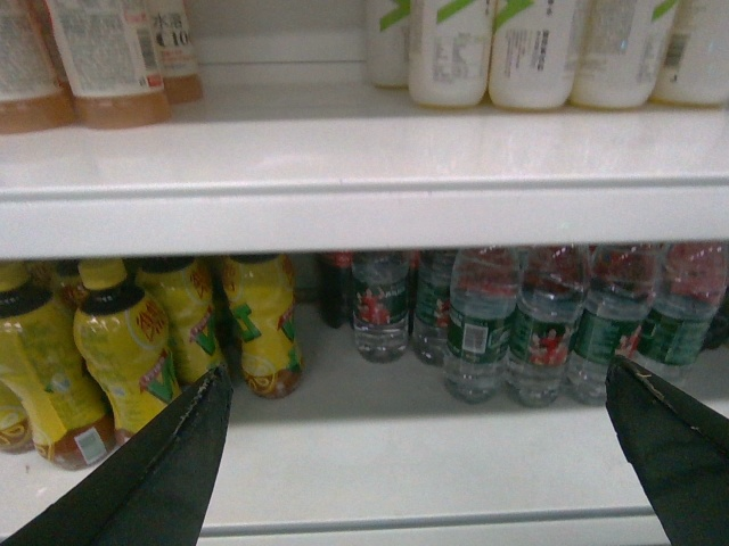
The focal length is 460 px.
What distance separates point (79, 48) from the camera? -> About 30.5 cm from the camera.
How far would I have to move to get from point (367, 499) to point (394, 23) in a straight line? -> Around 44.7 cm, point to point.
What's the depth to point (123, 269)? -> Looks like 36.2 cm.
What's the depth to point (407, 307)? -> I'd say 54.0 cm.
how far behind point (693, 29), depth-wise, is point (391, 453)? -> 9.5 cm behind.
